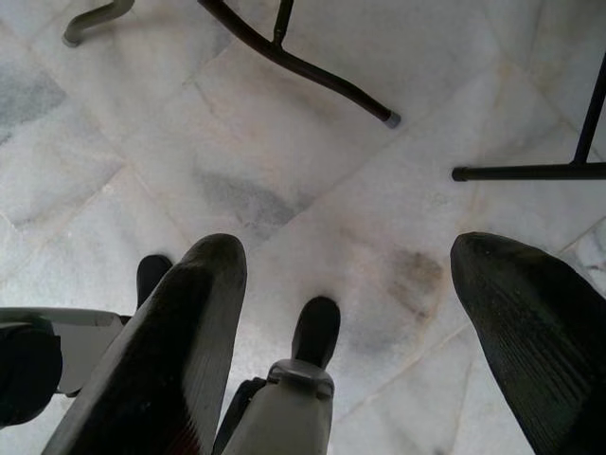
What's the z-distance of the point at column 39, row 384 from the camera in cm?
33.7
Please tell me the depth of the point at column 373, row 290 as seen from the camera. [cm]
65.1
Tell me how far into the scene the point at column 87, row 230 sits, measured from the camera. [cm]
70.1
Distance, the point at column 472, row 71 to the point at column 108, row 251 in cm?
72.1
I'd like the distance from the camera to the point at column 472, row 71. [cm]
65.9
Estimate depth: the point at column 108, row 251. [cm]
69.4
What's the depth to the point at column 353, row 164 in cm?
66.5
